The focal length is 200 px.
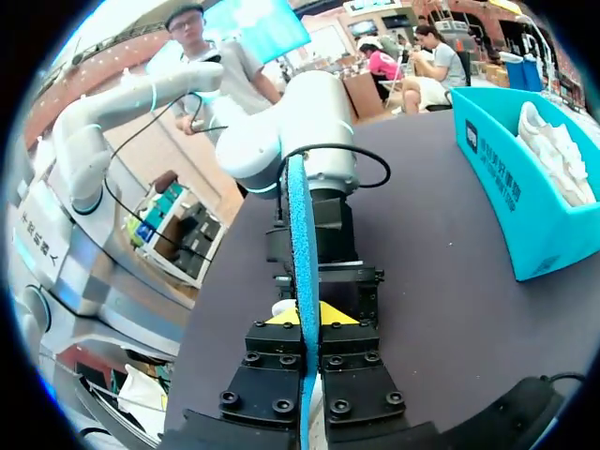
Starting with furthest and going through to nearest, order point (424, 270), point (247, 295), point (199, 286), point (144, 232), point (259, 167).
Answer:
point (199, 286) > point (144, 232) > point (247, 295) > point (259, 167) > point (424, 270)

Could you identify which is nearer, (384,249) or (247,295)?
(384,249)

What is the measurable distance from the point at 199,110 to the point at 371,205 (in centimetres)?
50.9

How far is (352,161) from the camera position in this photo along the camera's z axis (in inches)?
8.60

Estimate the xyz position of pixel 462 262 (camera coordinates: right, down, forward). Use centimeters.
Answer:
(20.7, 4.5, 21.3)

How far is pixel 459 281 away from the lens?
20.2 cm

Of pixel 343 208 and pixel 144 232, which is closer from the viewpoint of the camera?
pixel 343 208

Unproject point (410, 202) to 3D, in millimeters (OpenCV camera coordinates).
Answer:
(173, -49, 320)

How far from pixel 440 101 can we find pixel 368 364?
177.7 cm

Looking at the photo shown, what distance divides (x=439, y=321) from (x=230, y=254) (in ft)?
1.529

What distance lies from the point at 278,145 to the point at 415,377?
350mm

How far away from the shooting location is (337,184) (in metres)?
0.214

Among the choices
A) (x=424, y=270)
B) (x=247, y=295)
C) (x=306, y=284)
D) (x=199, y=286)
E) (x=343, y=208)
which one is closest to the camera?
(x=306, y=284)

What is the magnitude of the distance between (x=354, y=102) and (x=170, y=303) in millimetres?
2939

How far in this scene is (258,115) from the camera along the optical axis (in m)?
0.258

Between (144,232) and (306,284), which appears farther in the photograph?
(144,232)

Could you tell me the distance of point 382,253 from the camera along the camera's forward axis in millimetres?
288

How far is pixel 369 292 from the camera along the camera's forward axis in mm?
195

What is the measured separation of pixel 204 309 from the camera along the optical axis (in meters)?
0.387

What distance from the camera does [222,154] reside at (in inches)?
10.15

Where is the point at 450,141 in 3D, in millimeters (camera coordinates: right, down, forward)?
(340, -222, 364)

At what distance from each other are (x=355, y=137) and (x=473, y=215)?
0.442 metres

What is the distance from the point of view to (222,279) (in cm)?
42.3
